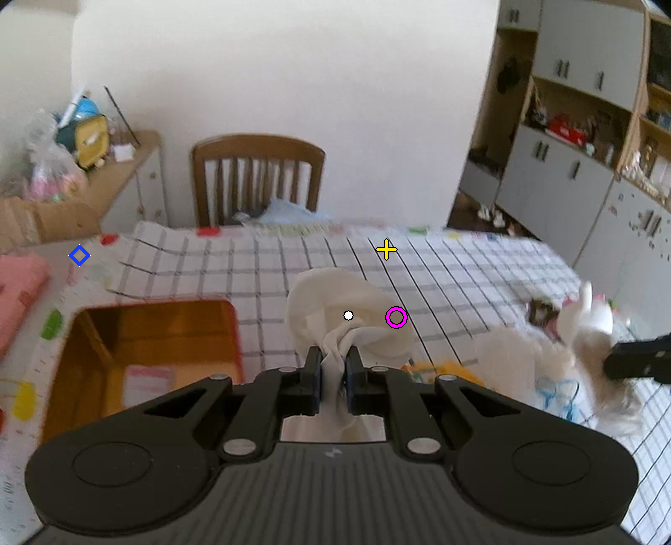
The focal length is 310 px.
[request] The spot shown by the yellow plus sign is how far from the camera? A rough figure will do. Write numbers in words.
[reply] Fifty-three centimetres.
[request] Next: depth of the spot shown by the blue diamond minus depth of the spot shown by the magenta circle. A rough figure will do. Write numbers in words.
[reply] Twenty centimetres.
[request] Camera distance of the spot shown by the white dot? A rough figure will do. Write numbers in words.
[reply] Eighteen centimetres.
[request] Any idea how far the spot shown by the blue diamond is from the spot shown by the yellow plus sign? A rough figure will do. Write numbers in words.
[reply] Fifty-two centimetres.
